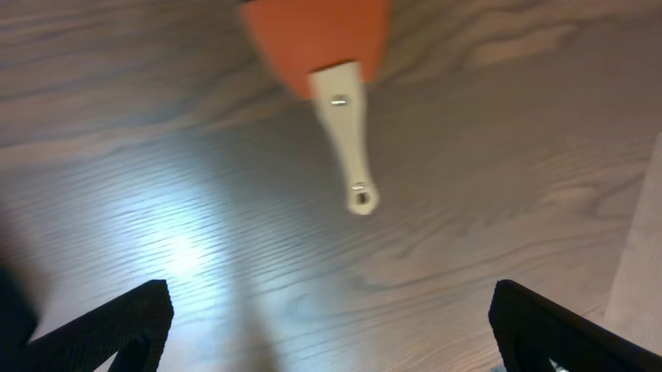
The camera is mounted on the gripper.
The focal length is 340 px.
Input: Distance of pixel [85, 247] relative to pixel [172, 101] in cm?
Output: 13.1 cm
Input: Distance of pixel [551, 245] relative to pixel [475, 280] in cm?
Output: 11.6 cm
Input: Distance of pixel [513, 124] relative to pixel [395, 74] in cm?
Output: 14.3 cm
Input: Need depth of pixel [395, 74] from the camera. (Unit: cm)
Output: 27.2 cm
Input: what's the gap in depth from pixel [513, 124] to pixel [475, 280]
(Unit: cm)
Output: 7.8 cm
